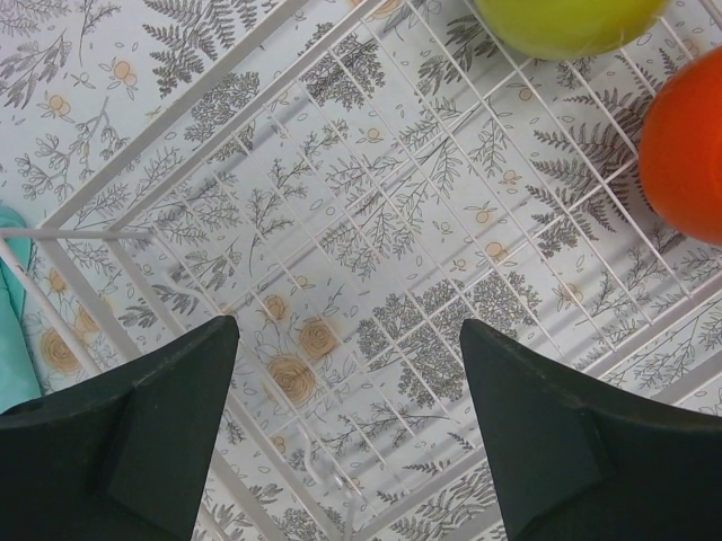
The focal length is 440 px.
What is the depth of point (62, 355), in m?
0.35
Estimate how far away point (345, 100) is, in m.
0.31
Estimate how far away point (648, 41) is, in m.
0.29
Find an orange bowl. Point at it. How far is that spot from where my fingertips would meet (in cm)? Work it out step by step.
Where the fingertips would meet: at (348, 328), depth ≈ 14.9 cm
Orange bowl: at (680, 152), depth ≈ 22.2 cm
Ahead = object depth − fingertip depth = 22.2 − 14.9 = 7.3 cm
Right of the fingertips ≈ 16.8 cm
Down from the fingertips ≈ -8.0 cm
Straight-line distance = √(ahead² + right² + down²) = √(7.3² + 16.8² + (-8.0)²) = 20.0 cm
